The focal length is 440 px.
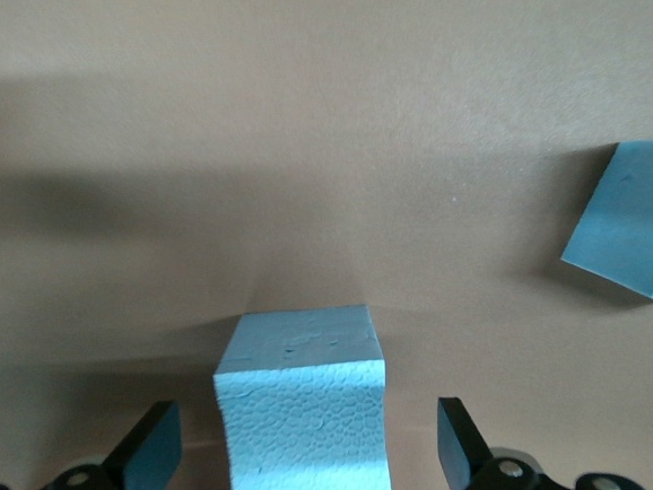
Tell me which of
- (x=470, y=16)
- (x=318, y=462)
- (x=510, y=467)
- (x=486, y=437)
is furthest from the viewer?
(x=486, y=437)

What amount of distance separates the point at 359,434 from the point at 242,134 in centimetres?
13.2

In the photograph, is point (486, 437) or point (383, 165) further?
point (486, 437)

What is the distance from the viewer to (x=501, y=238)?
203 millimetres

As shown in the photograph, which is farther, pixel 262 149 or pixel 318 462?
pixel 262 149

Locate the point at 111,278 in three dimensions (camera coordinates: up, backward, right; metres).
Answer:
(-0.016, -0.208, -0.101)

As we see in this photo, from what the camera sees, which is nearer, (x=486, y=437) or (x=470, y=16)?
(x=470, y=16)

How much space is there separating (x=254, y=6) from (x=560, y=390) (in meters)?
0.234

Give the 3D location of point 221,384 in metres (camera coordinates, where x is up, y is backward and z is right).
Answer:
(-0.047, -0.146, -0.035)

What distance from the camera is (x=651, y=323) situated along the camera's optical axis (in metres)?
0.211

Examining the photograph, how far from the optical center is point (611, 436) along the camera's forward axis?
22.4 cm

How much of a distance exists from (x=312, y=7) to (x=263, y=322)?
0.454 ft

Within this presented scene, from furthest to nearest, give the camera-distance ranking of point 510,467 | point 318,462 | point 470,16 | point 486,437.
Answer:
point 486,437, point 470,16, point 318,462, point 510,467

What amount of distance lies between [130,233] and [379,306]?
0.121 m

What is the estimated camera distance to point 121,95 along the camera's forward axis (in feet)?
0.630

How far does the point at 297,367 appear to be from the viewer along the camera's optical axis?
0.479 feet

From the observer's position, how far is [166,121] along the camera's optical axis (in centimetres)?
19.4

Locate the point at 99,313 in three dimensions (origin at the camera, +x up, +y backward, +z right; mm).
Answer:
(-33, -211, -108)

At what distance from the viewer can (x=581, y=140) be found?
0.194 meters

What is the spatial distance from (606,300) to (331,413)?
5.95 inches

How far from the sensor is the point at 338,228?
0.203m

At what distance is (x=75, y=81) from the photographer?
191mm

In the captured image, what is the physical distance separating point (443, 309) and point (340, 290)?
0.167ft
